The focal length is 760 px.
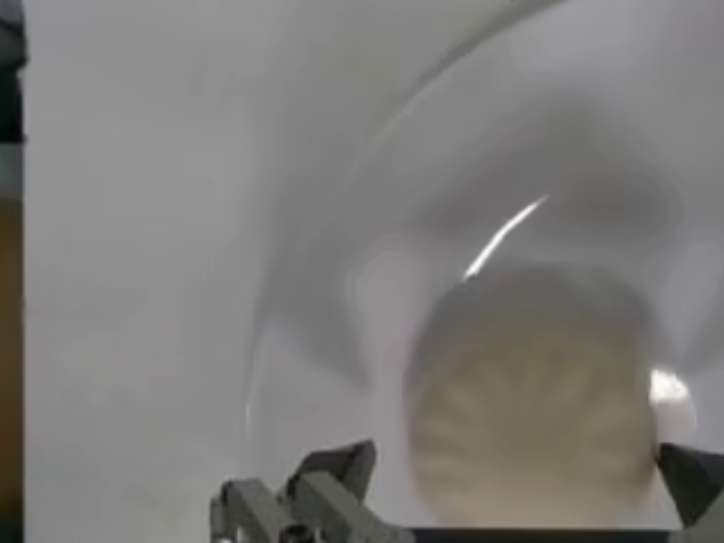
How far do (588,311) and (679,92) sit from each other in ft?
0.253

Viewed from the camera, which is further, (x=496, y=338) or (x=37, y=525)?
(x=37, y=525)

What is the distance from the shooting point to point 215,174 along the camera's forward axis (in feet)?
0.874

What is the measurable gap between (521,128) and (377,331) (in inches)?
3.19

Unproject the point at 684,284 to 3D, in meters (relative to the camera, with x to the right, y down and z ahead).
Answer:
(0.107, 0.004, 0.238)

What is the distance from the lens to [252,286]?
0.265m

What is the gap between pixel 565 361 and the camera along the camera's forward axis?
215 mm

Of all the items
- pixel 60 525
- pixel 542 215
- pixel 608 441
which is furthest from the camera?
pixel 60 525

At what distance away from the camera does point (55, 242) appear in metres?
0.276

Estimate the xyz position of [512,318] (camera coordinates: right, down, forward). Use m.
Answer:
(0.048, 0.015, 0.234)

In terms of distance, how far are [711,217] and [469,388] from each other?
9.9cm

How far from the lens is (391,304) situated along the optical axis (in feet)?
0.819

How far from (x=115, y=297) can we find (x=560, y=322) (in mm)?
152

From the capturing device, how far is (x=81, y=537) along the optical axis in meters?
0.279

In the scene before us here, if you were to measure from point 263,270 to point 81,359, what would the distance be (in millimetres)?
71

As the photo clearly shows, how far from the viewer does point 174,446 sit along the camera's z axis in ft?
0.892

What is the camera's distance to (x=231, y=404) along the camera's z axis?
268mm

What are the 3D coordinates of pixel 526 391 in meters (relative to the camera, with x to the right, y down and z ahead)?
(0.048, 0.035, 0.215)

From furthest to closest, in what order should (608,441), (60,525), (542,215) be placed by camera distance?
(60,525) → (542,215) → (608,441)

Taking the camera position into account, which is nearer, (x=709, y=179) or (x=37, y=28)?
(x=709, y=179)

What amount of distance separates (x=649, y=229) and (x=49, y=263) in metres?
0.204

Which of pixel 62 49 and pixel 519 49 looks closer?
pixel 519 49

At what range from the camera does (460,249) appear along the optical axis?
0.247 m
